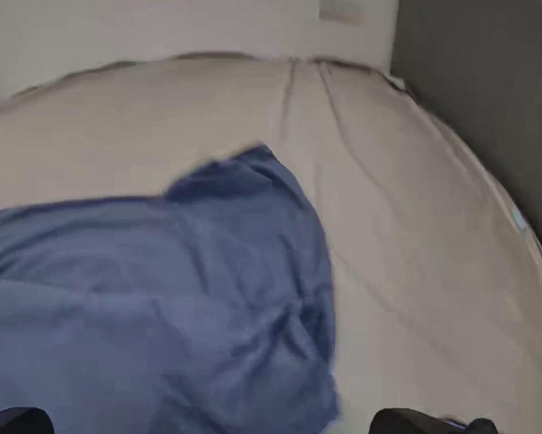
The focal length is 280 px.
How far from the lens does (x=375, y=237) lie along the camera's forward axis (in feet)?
1.207

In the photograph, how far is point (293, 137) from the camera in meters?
0.553

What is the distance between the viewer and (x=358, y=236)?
363mm

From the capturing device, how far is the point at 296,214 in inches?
14.79

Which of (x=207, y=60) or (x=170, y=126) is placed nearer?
(x=170, y=126)

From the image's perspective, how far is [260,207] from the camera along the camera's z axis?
37.6cm

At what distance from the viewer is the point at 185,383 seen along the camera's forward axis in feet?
0.634

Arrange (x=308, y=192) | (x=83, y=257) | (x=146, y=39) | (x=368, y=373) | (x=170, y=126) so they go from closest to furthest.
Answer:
(x=368, y=373), (x=83, y=257), (x=308, y=192), (x=170, y=126), (x=146, y=39)

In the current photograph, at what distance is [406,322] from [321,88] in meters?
0.794

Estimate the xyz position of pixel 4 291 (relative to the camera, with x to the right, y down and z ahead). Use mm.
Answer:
(-328, 75, 227)

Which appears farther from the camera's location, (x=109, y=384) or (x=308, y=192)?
(x=308, y=192)

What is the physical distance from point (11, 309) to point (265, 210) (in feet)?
1.151

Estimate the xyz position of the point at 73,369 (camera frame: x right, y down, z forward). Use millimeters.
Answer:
(-182, 137, 185)

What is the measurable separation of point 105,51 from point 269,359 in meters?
1.430

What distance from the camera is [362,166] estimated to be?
504 millimetres

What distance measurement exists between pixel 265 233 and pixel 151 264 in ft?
0.466

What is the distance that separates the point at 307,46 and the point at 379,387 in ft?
4.194

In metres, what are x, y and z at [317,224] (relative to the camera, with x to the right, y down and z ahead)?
(0.061, 0.009, 0.366)

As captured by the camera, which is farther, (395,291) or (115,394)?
(395,291)

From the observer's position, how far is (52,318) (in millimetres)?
219

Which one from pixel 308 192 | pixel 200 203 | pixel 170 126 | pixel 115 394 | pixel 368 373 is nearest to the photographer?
pixel 115 394

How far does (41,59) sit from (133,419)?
1.627m

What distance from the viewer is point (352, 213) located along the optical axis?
39.6cm
